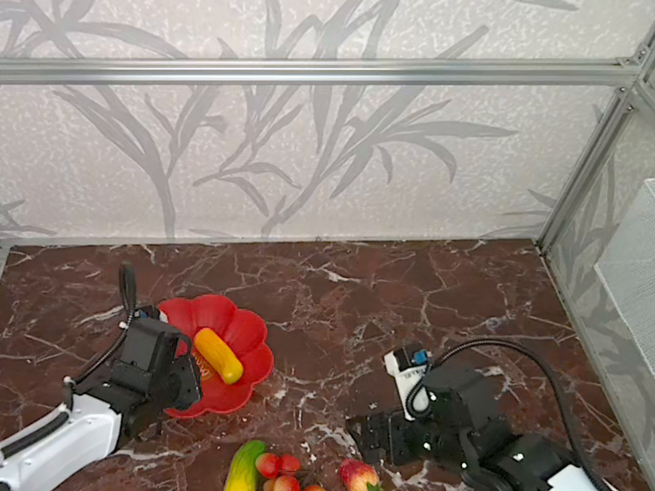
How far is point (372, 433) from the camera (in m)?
0.744
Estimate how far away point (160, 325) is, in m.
0.744
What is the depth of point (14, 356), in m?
1.062
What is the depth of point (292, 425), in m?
0.975
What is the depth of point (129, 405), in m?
0.641
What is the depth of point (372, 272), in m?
1.190
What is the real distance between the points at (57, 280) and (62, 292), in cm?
3.6
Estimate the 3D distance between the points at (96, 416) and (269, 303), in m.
0.585
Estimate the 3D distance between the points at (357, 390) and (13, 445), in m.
0.643
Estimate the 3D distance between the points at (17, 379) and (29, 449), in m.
0.546
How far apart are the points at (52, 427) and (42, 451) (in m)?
0.029
